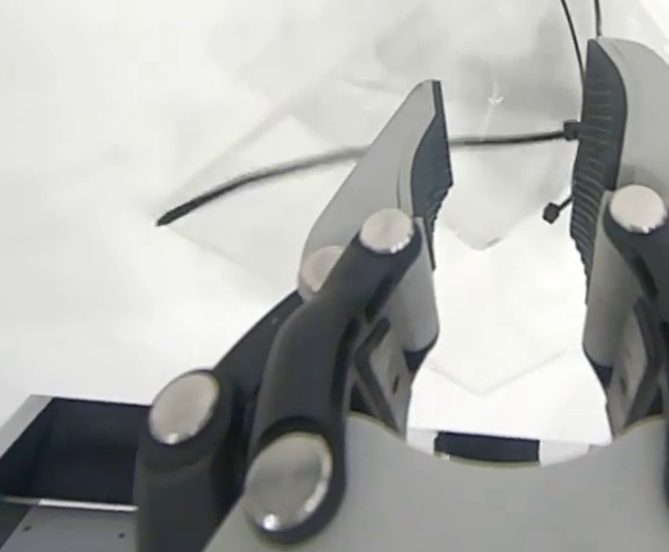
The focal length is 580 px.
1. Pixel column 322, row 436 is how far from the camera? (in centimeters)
Maybe 7.1 centimeters.
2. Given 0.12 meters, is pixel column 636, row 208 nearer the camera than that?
yep
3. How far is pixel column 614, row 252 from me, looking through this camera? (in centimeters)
Approximately 7.1 centimeters.
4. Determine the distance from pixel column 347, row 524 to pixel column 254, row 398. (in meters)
I'd say 0.024 meters.
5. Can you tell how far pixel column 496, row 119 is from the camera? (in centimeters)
About 14.1 centimeters.
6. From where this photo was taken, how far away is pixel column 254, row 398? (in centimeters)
The camera is 8.7 centimeters from pixel column 254, row 398.
